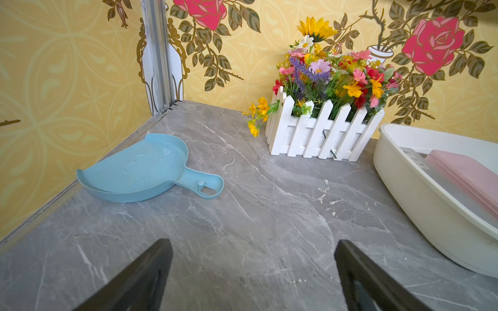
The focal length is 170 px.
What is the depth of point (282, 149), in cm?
36.5
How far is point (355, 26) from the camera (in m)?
0.41
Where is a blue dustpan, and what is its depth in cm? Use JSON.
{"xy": [130, 177], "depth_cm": 26.1}
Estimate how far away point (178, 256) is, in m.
0.19
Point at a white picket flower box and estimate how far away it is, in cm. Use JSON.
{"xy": [294, 135], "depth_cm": 34.0}
